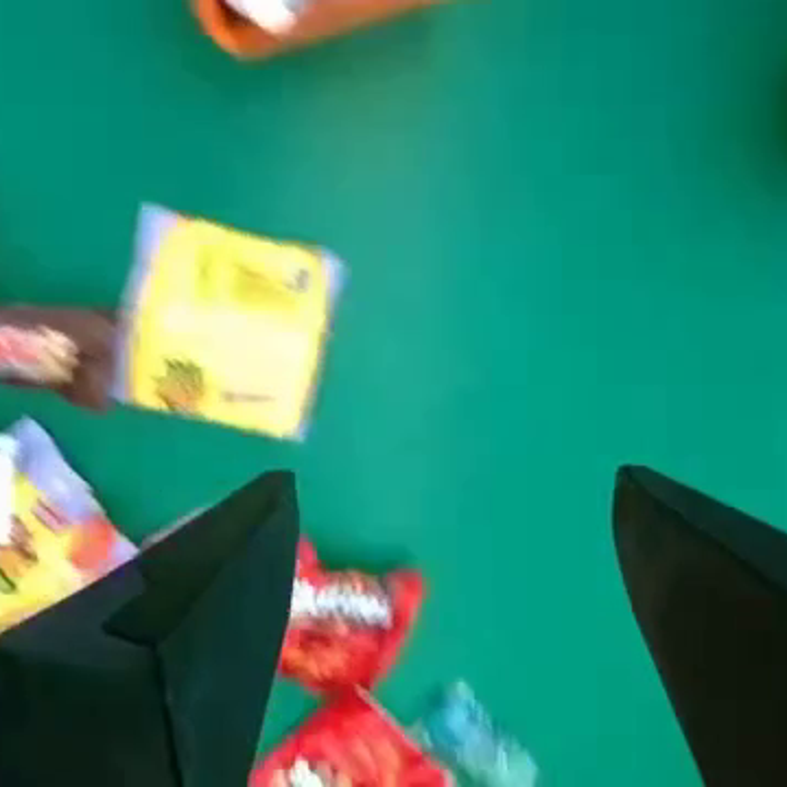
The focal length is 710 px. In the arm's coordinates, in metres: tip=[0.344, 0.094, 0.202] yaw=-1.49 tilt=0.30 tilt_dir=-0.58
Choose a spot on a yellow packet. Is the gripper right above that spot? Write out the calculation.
Yellow packet: at (230, 322)
Going straight down, the gripper lands at: (322, 374)
Gap right in the picture ≈ -0.038 m
Gap up in the picture ≈ 0.023 m
Picture right, in the arm's axes = (cos(yaw), sin(yaw)) = (cos(-1.49), sin(-1.49)) = (0.081, -0.997)
Picture up, in the arm's axes = (-sin(yaw), cos(yaw)) = (0.997, 0.081)
Move = gap right × picture right + gap up × picture up = -0.038 × (0.081, -0.997) + 0.023 × (0.997, 0.081) = (0.020, 0.040) m
New position = tip + move = (0.344, 0.094) + (0.020, 0.040) = (0.364, 0.134) m
Length of the move = √(0.020² + 0.040²) = 0.045 m
Lined up (within 0.02 m)? 0.045 ≥ 0.02, so no
